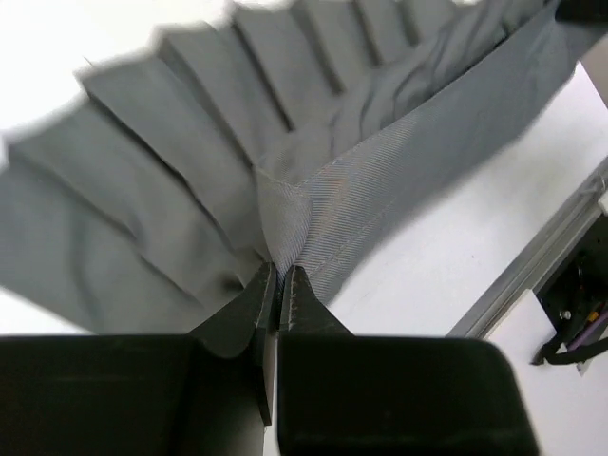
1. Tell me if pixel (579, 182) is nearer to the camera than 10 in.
No
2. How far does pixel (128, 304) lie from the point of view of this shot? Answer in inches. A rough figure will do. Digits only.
11
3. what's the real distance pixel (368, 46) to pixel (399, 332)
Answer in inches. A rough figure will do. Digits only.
11
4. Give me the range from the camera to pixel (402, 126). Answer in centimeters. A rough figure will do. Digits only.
23
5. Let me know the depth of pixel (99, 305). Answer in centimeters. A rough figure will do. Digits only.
28
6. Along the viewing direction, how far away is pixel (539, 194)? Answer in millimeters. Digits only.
472
